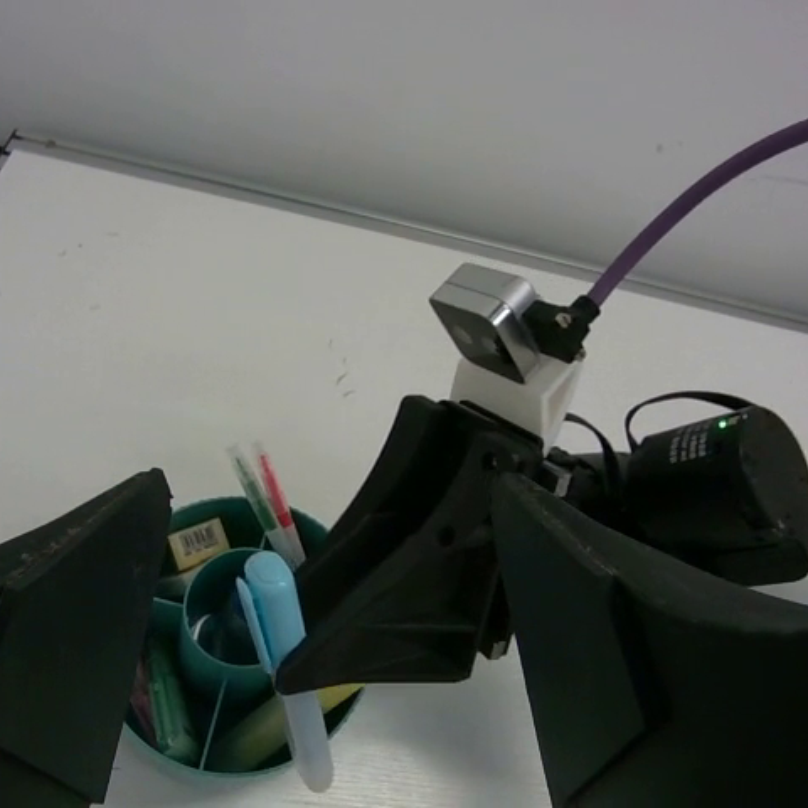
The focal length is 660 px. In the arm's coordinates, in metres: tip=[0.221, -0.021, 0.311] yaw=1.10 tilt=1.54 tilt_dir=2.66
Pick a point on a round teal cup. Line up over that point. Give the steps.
Round teal cup: at (223, 694)
Where the gripper would land: (219, 735)
Error right in the image ~ -0.002 m
Error up in the image ~ 0.015 m
Image right, in the arm's axes = (cos(yaw), sin(yaw)) = (cos(1.10), sin(1.10)) = (0.454, 0.891)
Image up, in the arm's axes = (-sin(yaw), cos(yaw)) = (-0.891, 0.454)
Move = error right * image right + error up * image up = -0.002 * (0.454, 0.891) + 0.015 * (-0.891, 0.454) = (-0.014, 0.005) m
New position = tip + move = (0.221, -0.021) + (-0.014, 0.005) = (0.207, -0.016) m
Length of the move = sqrt((-0.014)**2 + 0.005**2) = 0.015 m
Already lined up (within 0.02 m)? 0.015 < 0.02, so yes
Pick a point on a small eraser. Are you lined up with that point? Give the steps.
Small eraser: at (192, 546)
Where the gripper would land: (219, 735)
Error right in the image ~ -0.028 m
Error up in the image ~ 0.097 m
Image right, in the arm's axes = (cos(yaw), sin(yaw)) = (cos(1.10), sin(1.10)) = (0.454, 0.891)
Image up, in the arm's axes = (-sin(yaw), cos(yaw)) = (-0.891, 0.454)
Move = error right * image right + error up * image up = -0.028 * (0.454, 0.891) + 0.097 * (-0.891, 0.454) = (-0.099, 0.019) m
New position = tip + move = (0.221, -0.021) + (-0.099, 0.019) = (0.122, -0.002) m
Length of the move = sqrt((-0.099)**2 + 0.019**2) = 0.101 m
Lined up (within 0.02 m)? 0.101 >= 0.02, so no
